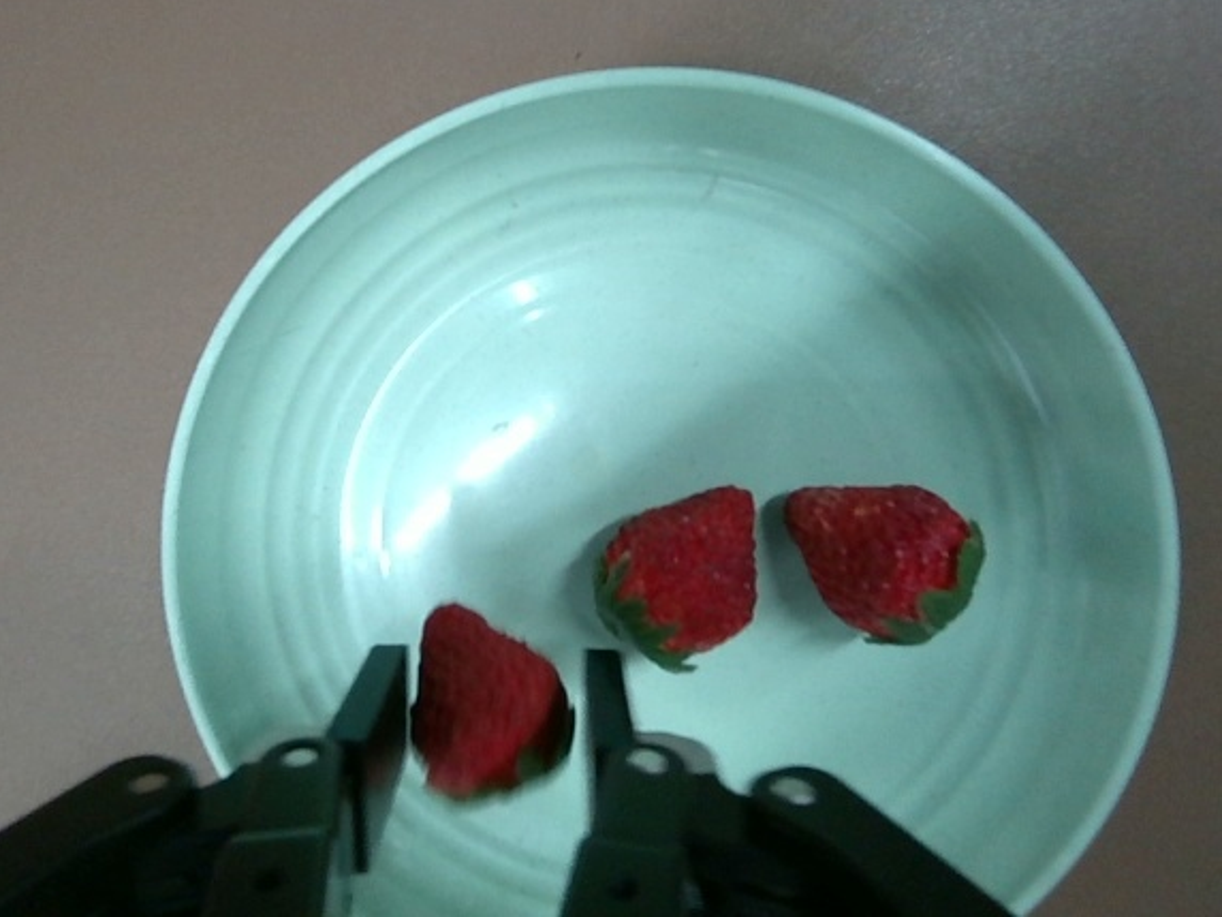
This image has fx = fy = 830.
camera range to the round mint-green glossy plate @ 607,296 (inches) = 7
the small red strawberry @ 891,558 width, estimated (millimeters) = 31
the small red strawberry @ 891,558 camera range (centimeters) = 15
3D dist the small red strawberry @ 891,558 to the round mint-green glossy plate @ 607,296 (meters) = 0.08
